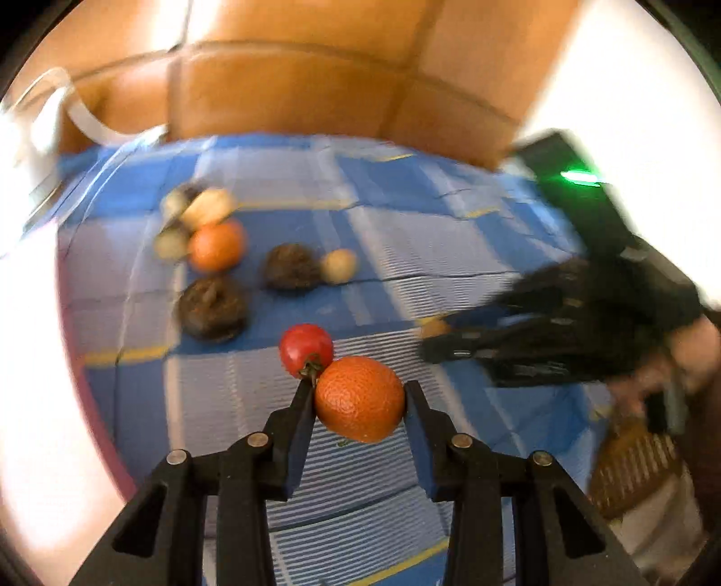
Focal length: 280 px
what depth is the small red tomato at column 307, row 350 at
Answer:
126 mm
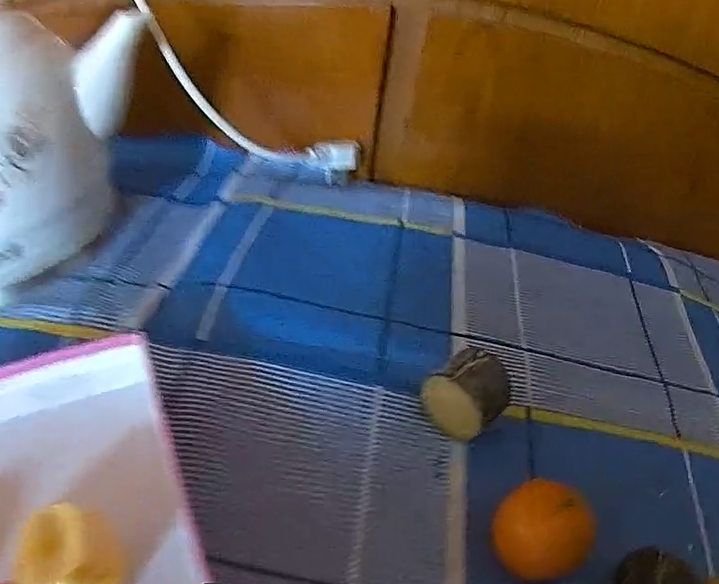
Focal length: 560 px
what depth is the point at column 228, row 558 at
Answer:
190 mm
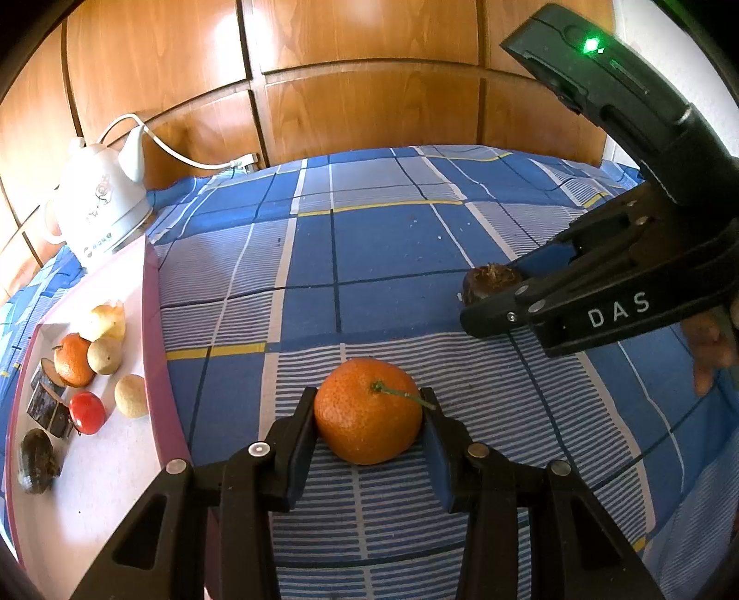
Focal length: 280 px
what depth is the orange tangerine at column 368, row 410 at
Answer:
89 mm
